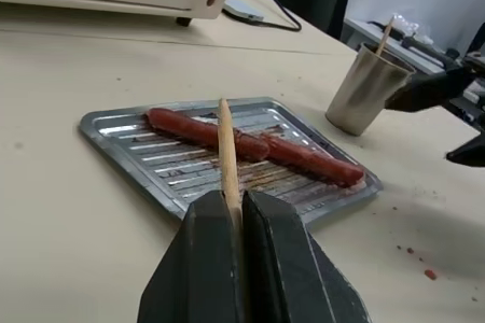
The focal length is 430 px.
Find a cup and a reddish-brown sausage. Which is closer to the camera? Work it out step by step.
Cup: at (373, 80), depth ~ 43.1 cm
Reddish-brown sausage: at (287, 153), depth ~ 32.7 cm
Comparison: 32.7 < 43.1
Answer: reddish-brown sausage
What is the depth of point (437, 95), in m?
0.394
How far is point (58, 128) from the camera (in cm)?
25.2
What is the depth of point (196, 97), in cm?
37.5
